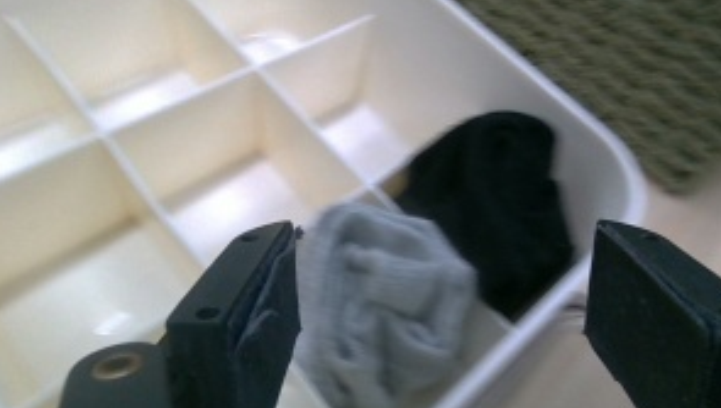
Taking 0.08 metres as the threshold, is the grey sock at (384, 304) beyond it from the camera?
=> Yes
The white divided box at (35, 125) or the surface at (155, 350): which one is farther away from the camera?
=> The white divided box at (35, 125)
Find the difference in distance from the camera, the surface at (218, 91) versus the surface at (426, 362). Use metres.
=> 0.053 metres
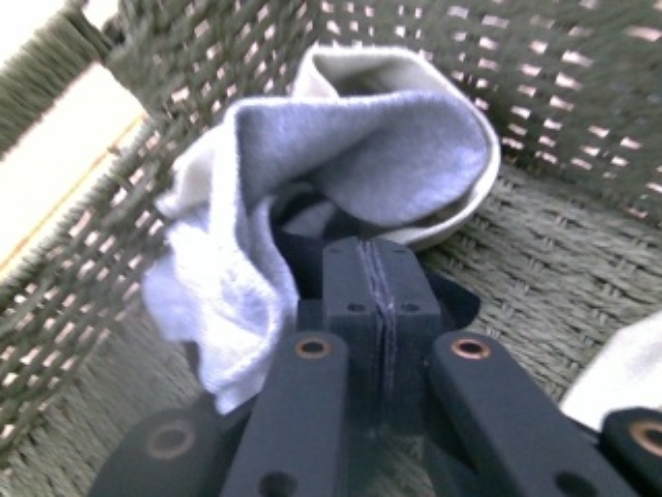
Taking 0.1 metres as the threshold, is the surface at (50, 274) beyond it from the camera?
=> Yes
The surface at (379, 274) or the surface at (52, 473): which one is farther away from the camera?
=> The surface at (52, 473)
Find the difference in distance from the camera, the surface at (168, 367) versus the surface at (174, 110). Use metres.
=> 0.025 metres
